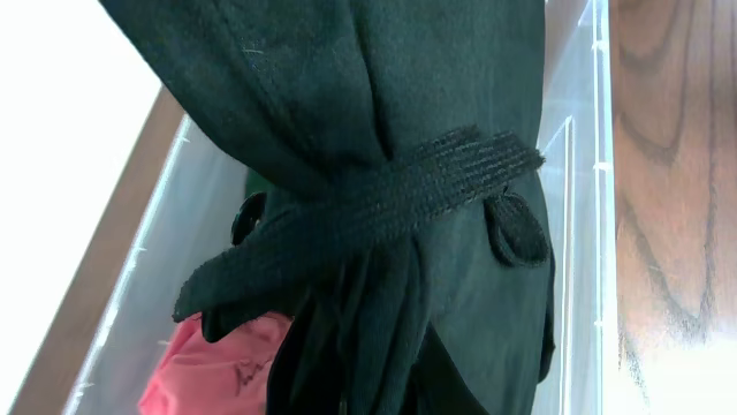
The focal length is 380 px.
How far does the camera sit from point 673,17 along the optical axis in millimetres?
366

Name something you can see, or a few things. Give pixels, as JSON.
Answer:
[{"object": "ribbed band", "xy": [369, 208]}]

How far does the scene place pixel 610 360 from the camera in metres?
0.166

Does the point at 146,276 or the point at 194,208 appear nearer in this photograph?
the point at 146,276

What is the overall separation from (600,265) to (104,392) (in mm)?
282

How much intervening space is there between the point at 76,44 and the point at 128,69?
0.202ft

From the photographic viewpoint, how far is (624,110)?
0.342 meters

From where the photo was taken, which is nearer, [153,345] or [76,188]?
[153,345]

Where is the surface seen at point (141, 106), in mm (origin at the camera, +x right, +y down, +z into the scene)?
(-287, -127, 463)

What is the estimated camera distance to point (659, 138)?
1.068ft

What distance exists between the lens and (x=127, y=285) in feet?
0.756

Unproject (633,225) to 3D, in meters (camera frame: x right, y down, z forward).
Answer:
(0.215, 0.014, 0.304)

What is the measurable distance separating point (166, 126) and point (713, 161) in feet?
1.843

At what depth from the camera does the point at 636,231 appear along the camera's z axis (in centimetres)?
30.2

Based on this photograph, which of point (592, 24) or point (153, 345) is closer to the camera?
point (592, 24)

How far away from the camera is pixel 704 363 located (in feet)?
0.858

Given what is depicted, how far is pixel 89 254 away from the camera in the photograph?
1.349 ft

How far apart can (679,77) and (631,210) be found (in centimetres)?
14.4
